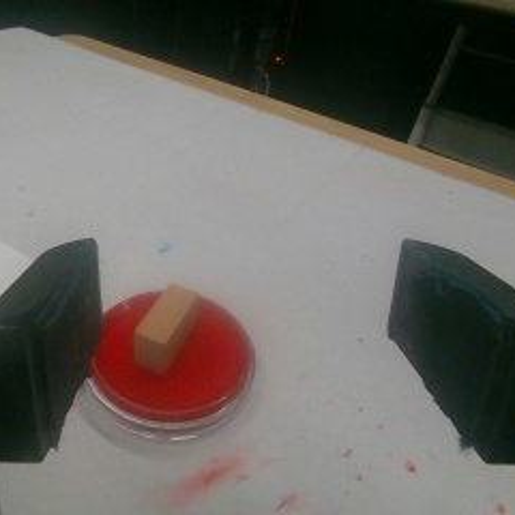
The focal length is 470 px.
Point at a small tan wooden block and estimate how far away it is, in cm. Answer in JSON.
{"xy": [164, 327], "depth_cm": 19.8}
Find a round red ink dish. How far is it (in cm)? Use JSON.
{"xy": [168, 406], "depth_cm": 19.3}
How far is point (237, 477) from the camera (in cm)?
18.8
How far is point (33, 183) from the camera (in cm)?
34.3
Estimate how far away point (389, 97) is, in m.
1.589
